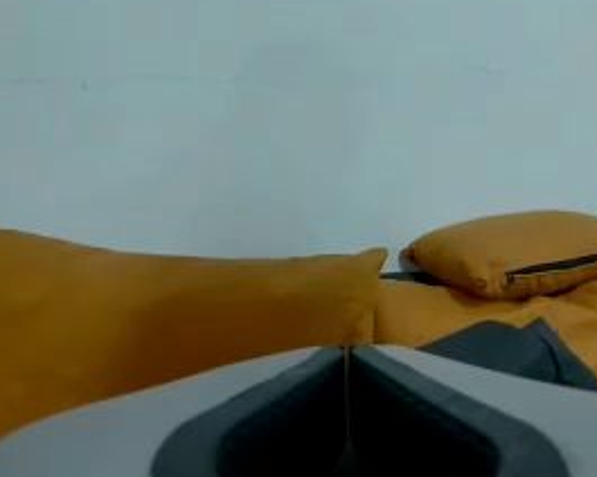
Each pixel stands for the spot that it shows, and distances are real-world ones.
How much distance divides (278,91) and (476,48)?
369mm

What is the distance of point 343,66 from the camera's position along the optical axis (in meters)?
0.47

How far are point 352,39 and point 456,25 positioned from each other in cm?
20.4

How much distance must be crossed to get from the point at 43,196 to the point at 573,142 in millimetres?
953

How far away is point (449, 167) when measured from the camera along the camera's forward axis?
51.7cm

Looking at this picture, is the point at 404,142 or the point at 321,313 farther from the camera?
the point at 404,142

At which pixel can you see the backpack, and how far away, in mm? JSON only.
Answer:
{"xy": [530, 352], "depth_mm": 250}

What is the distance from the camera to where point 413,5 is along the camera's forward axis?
46.9 centimetres

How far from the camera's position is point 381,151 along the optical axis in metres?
0.50

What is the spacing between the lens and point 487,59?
1.636 feet

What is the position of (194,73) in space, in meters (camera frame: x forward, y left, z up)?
(0.449, 0.155, 0.234)

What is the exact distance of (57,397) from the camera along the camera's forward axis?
0.28 meters

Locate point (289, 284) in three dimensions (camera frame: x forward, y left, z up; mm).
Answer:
(328, 9, -44)

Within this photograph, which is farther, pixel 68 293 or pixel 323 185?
pixel 323 185

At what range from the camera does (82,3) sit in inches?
16.04

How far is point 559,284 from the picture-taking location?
39.1 centimetres

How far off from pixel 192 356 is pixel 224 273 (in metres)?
0.08

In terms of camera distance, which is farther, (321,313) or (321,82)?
(321,82)
